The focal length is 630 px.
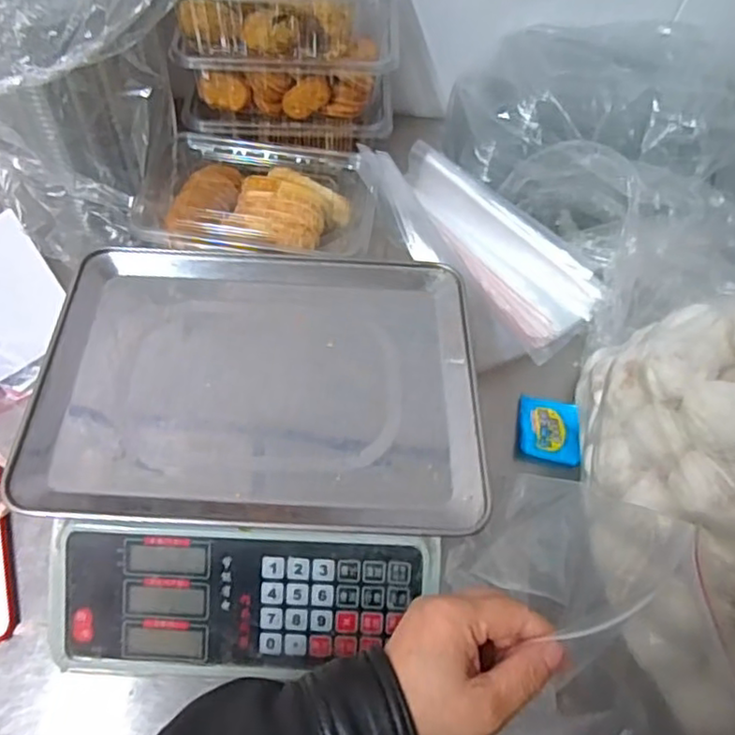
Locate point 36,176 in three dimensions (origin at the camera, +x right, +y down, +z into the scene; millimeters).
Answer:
(-339, -195, 608)

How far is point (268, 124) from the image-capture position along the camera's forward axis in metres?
0.709

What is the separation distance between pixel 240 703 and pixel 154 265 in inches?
13.88

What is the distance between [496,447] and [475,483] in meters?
0.182

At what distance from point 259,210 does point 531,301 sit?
0.991ft

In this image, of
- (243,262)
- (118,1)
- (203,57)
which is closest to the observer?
(118,1)

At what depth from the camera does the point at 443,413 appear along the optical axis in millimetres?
481

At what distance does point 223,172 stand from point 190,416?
0.336m

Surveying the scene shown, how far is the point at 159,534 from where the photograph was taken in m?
0.440

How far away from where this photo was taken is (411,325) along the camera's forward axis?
52.3cm

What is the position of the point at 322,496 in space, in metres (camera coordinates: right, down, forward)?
(-0.033, 0.088, 0.442)

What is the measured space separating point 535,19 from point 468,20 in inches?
3.06

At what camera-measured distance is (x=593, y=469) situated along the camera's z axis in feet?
1.582

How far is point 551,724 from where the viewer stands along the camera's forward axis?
0.436 metres

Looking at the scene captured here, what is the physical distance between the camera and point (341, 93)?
673mm

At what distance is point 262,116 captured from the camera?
2.301ft

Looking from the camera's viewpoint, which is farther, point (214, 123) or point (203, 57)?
point (214, 123)

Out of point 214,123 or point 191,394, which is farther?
point 214,123

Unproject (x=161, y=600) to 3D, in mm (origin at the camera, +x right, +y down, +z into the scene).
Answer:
(-148, 165, 448)

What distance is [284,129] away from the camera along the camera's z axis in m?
0.713

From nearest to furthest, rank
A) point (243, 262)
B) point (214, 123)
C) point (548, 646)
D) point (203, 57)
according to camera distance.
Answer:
point (548, 646) → point (243, 262) → point (203, 57) → point (214, 123)

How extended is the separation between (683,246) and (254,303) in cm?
38.3

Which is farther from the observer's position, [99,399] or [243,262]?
[243,262]
